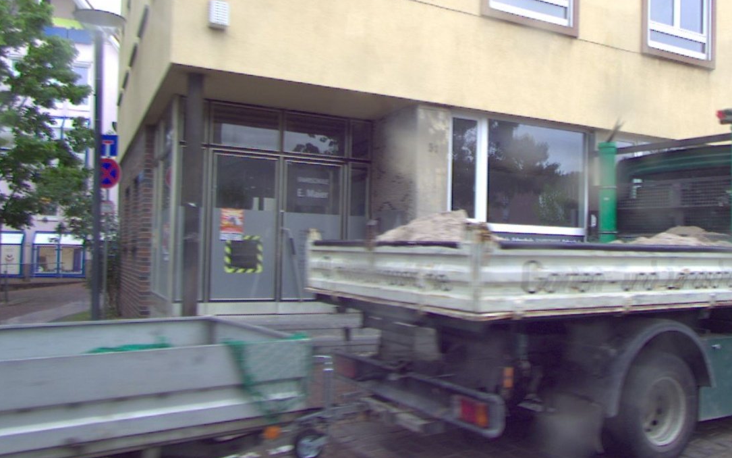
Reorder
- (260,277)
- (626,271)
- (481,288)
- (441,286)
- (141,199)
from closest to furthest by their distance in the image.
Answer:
(481,288), (441,286), (626,271), (260,277), (141,199)

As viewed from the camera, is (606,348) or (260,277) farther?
(260,277)

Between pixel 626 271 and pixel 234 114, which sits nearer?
pixel 626 271

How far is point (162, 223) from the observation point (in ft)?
31.9

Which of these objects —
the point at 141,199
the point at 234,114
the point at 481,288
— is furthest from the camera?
the point at 141,199

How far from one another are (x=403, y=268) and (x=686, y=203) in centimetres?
323

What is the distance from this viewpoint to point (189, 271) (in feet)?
26.4

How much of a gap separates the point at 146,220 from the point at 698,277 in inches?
365

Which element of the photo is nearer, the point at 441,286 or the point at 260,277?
the point at 441,286

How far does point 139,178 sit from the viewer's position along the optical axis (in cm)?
1364

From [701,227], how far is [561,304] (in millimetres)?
2714

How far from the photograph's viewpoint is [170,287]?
9141mm

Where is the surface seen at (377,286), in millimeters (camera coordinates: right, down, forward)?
(80, 353, 4304)

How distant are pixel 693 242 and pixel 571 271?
1.57 metres

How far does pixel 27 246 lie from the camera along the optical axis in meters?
35.4

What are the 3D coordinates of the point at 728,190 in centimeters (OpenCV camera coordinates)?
(295, -30, 514)

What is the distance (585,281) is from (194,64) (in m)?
5.57

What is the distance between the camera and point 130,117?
1274 cm

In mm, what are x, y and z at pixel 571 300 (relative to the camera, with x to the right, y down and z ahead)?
(1188, 396, 3725)

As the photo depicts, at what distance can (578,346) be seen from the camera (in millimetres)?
4128

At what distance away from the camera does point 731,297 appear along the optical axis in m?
4.48

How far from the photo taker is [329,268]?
16.1 ft

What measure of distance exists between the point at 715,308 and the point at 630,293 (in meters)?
1.32
